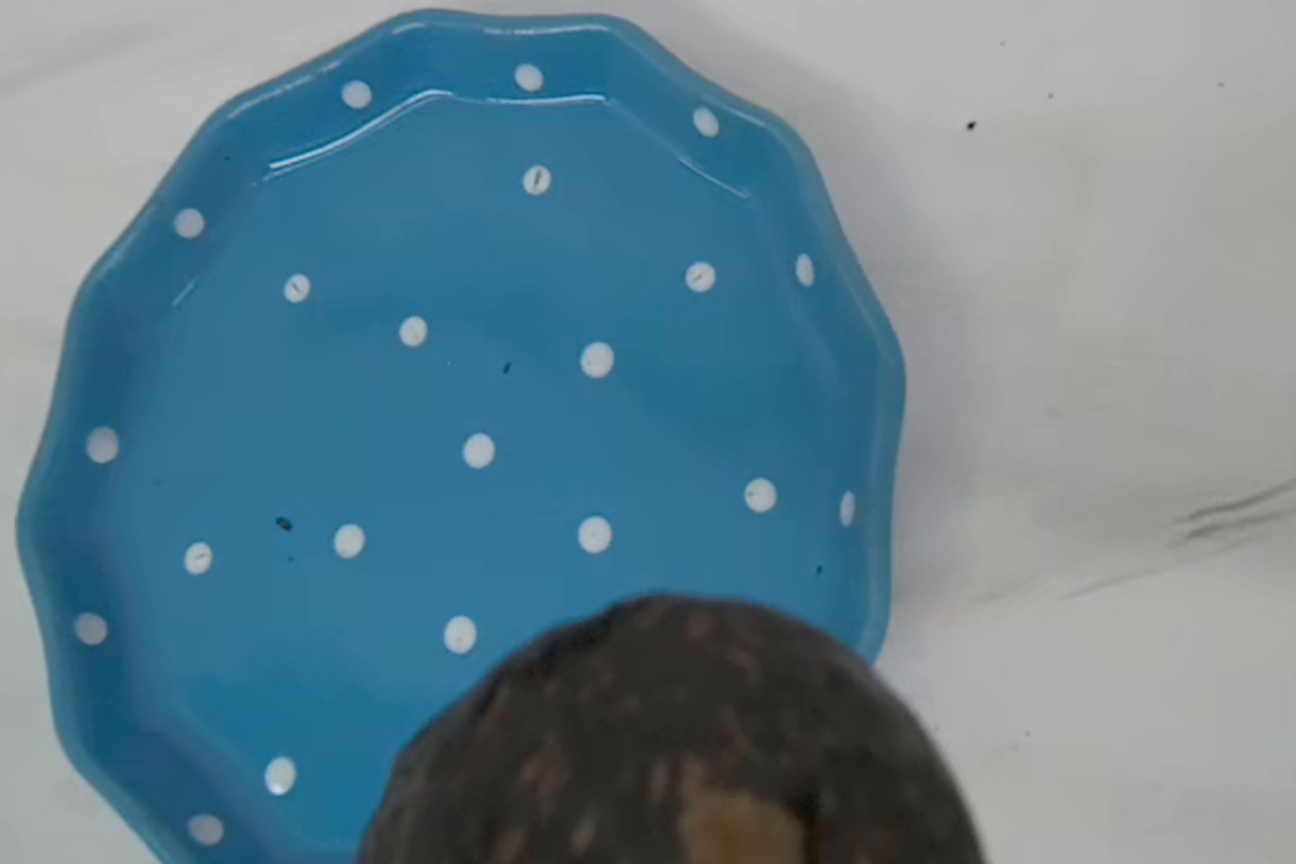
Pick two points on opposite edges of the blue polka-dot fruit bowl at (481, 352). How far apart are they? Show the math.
Actual size ≈ 19.2 cm
Edges: (41, 619), (842, 236)
Size in the image = √((842 - 41)² + (619 - 236)²) = 888 px
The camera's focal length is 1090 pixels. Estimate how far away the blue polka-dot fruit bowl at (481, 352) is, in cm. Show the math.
Depth = focal length × actual size / size in the image = 1090 × 19.2 / 888 = 23.6 cm
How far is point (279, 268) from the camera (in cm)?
26.7
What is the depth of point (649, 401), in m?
0.242
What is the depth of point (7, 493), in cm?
28.0
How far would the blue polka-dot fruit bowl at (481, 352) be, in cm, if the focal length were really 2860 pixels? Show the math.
Depth = focal length × actual size / size in the image = 2860 × 19.2 / 888 = 61.8 cm
